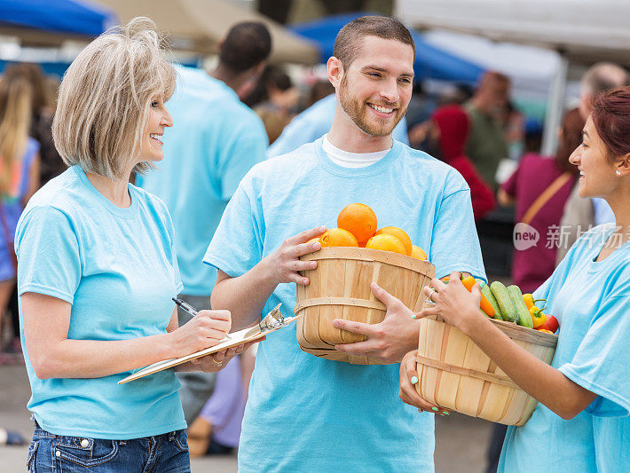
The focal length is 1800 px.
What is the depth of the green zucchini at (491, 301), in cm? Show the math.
Edge pixels: (483, 281), (497, 319)
Actual size ≈ 10.3 cm
Apparent size = √((497 - 483)² + (319 - 281)²) = 40 px
Depth = focal length × actual size / apparent size = 1800 × 10.3 / 40 = 463.5 cm
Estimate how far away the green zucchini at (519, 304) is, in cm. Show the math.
Edge pixels: (513, 285), (527, 327)
Actual size ≈ 11.8 cm
Apparent size = √((527 - 513)² + (327 - 285)²) = 44 px
Depth = focal length × actual size / apparent size = 1800 × 11.8 / 44 = 482.7 cm
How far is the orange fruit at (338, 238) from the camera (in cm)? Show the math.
Edge pixels: (319, 240), (357, 240)
Actual size ≈ 10.3 cm
Apparent size = 357 - 319 = 38 px
Depth = focal length × actual size / apparent size = 1800 × 10.3 / 38 = 487.9 cm
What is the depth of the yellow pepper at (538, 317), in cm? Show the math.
Edge pixels: (533, 305), (539, 328)
Actual size ≈ 6.4 cm
Apparent size = √((539 - 533)² + (328 - 305)²) = 24 px
Depth = focal length × actual size / apparent size = 1800 × 6.4 / 24 = 480.0 cm
